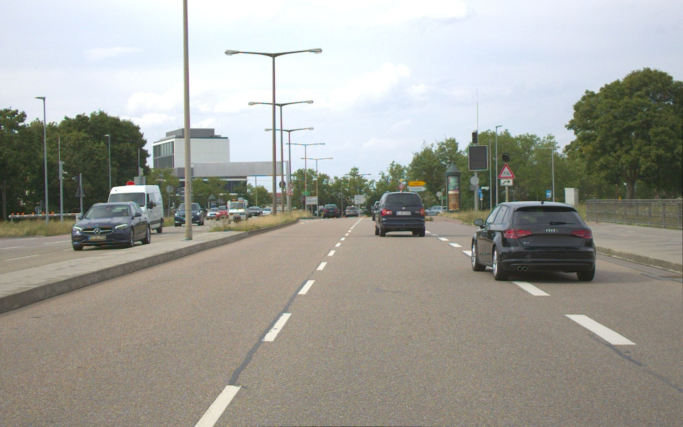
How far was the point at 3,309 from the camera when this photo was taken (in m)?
15.0

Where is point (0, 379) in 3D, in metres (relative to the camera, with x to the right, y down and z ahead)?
(-2.73, 1.36, 9.81)

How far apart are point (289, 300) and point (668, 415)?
9586mm

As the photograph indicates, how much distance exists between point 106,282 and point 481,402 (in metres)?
12.5

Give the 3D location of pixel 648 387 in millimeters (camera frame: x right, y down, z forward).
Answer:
(2429, 1390, 9578)

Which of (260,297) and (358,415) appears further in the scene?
(260,297)

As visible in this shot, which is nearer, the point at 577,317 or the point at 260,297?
the point at 577,317

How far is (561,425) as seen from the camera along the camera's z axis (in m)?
8.03

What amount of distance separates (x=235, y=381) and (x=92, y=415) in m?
1.76

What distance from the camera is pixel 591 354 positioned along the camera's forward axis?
1161 cm

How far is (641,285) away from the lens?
20666mm

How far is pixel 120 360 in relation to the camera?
10.9m

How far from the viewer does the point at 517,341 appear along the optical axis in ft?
41.5

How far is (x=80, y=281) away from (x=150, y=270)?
5662 mm

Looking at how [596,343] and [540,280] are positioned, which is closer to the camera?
[596,343]

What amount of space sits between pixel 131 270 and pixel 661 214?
2833cm

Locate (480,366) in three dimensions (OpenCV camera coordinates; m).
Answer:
(1.25, 1.38, 10.76)

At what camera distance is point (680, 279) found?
22.2m

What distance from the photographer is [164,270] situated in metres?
24.4

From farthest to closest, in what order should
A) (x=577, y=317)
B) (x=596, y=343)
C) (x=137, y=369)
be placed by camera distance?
(x=577, y=317) → (x=596, y=343) → (x=137, y=369)

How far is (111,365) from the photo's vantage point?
34.8 ft

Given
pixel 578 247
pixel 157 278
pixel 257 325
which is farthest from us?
pixel 157 278

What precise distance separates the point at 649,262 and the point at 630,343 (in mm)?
15066
